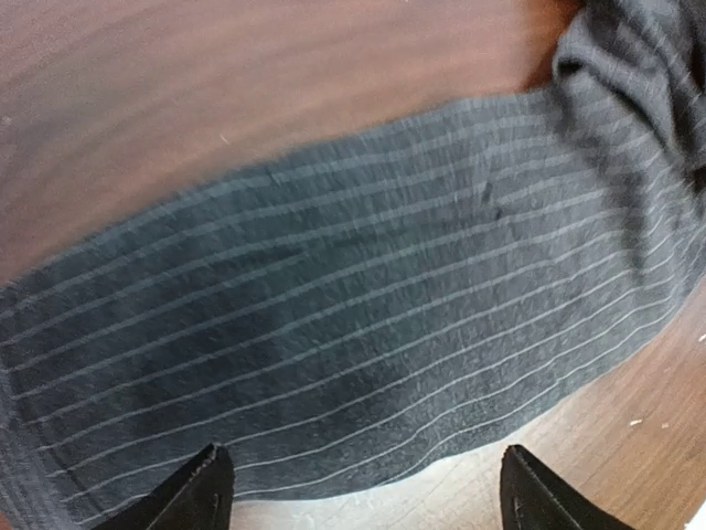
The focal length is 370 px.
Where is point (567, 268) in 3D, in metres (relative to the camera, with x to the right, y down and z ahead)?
(0.101, -0.004, 0.164)

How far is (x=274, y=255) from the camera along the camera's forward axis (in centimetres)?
13.3

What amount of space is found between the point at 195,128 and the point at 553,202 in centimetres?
16.6

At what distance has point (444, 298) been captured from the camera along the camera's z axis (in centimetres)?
14.8

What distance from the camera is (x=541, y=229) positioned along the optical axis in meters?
0.161

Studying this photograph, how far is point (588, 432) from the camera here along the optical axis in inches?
6.42

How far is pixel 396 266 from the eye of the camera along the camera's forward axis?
0.143 metres

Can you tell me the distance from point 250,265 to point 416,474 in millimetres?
109

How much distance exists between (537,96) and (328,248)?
0.457 feet

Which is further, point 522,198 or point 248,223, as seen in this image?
point 522,198

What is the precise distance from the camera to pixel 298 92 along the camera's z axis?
14.1 centimetres

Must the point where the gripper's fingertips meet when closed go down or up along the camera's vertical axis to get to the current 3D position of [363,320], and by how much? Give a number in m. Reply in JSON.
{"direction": "up", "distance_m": 0.036}

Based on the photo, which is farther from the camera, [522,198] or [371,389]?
[522,198]

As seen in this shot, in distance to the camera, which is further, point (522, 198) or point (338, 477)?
point (522, 198)

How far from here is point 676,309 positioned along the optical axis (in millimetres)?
185

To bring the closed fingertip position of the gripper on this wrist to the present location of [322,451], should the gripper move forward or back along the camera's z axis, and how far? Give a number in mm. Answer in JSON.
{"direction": "forward", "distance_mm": 40}

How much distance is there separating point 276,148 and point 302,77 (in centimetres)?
3.6

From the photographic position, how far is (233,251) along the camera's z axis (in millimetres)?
130

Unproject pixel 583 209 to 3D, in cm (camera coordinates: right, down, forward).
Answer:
(11.5, -3.5, 16.8)

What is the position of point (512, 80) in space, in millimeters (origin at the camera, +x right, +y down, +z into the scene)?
(79, -102, 165)

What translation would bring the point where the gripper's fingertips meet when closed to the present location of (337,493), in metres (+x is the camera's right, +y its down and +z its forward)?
(-0.011, 0.036, 0.041)

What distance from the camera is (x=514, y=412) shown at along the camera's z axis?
0.501ft

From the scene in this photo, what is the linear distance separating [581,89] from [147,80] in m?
0.223

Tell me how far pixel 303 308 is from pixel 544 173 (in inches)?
5.16

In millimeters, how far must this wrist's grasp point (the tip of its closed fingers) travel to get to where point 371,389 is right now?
46
